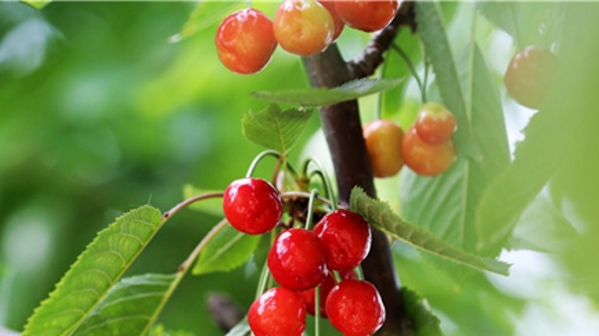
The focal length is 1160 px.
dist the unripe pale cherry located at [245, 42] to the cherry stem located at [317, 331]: 9.8 centimetres.
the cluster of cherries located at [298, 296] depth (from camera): 37.2 centimetres.
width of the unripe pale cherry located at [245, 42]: 2.0 centimetres.
